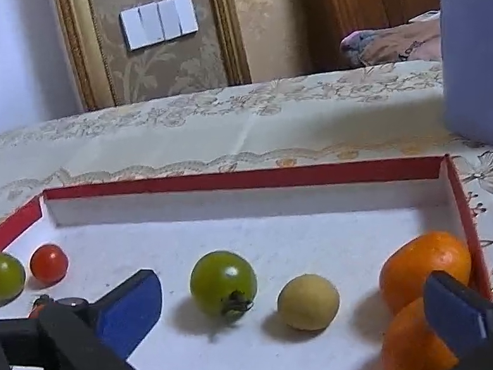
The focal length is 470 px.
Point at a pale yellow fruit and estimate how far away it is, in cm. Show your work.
Pixel: (307, 301)
Edges: (282, 289), (335, 316)
Size in pixels = √((335 - 282)² + (316 - 289)²) = 59 px
Physical size ≈ 2.8 cm
Depth = focal length × physical size / size in pixels = 470 × 2.8 / 59 = 22.3 cm
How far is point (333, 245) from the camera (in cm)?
27.6
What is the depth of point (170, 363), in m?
0.211
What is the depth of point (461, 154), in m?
0.358
